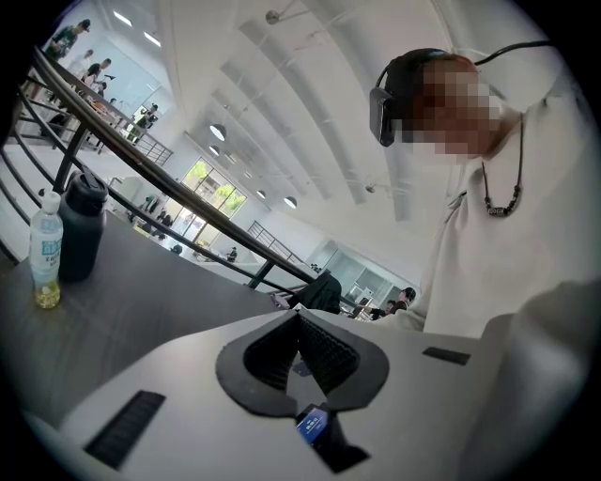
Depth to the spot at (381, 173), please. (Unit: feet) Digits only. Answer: 9.3
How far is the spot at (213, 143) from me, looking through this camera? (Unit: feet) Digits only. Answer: 16.4
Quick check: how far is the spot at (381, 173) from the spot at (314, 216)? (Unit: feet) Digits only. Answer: 10.6
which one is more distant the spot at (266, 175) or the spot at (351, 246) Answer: spot at (266, 175)
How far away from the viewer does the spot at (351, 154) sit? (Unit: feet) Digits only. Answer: 10.0
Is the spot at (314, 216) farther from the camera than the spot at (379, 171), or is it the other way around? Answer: spot at (314, 216)
